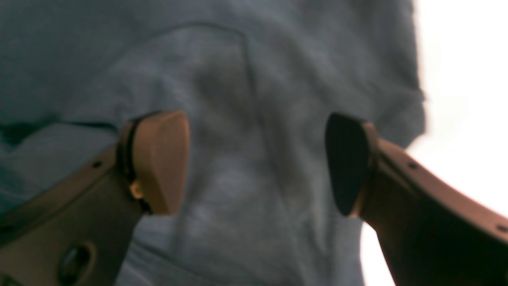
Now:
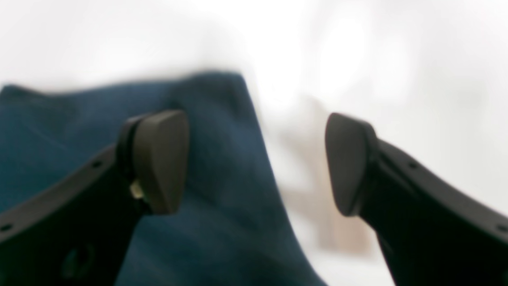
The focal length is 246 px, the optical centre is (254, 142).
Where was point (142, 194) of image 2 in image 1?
on the gripper
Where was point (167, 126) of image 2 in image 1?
on the gripper
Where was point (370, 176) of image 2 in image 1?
on the gripper
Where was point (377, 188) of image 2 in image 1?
on the gripper
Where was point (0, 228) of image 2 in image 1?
on the gripper
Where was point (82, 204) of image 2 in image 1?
on the gripper
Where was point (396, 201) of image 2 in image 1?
on the gripper
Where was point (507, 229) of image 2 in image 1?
on the gripper
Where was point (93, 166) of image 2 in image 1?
on the gripper
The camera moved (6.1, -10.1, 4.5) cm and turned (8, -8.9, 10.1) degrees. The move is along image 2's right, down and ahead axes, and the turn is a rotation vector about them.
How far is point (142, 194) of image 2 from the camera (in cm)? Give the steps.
Same point in image 1: it moves with the camera, so can't triangulate
Estimated depth: about 8.3 cm
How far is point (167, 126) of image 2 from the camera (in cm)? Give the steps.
Same point in image 1: it moves with the camera, so can't triangulate
Estimated depth: about 9.0 cm
